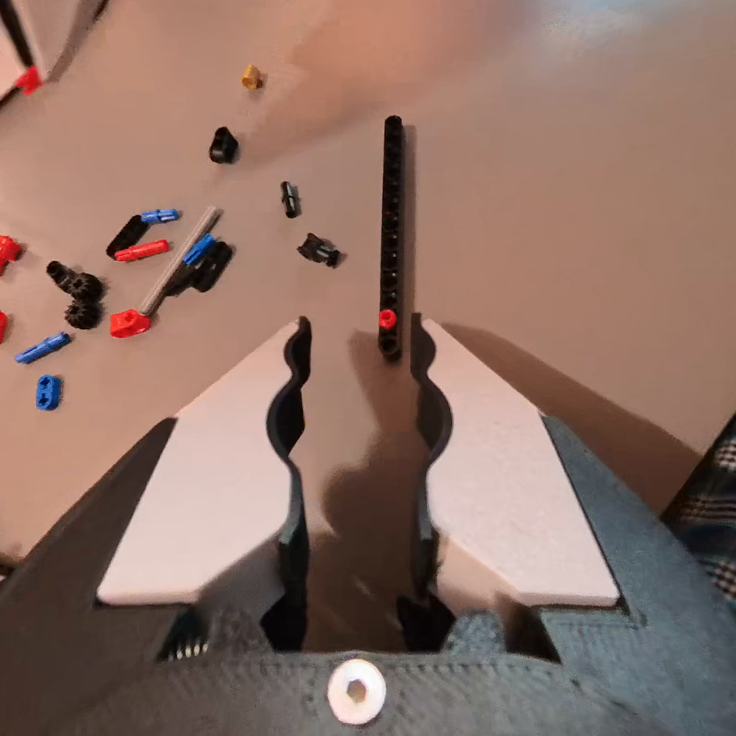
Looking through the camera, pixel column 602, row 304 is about 15 cm away.
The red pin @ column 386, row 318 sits 16 cm from the camera.
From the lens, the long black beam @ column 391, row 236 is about 17 cm away.
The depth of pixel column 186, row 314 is 19 cm.
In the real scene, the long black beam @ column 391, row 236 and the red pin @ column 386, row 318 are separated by 3 cm, point to point.
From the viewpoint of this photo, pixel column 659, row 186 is 16 cm away.
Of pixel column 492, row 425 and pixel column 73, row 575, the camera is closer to pixel column 73, row 575.
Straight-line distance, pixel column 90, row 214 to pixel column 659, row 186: 24 cm.
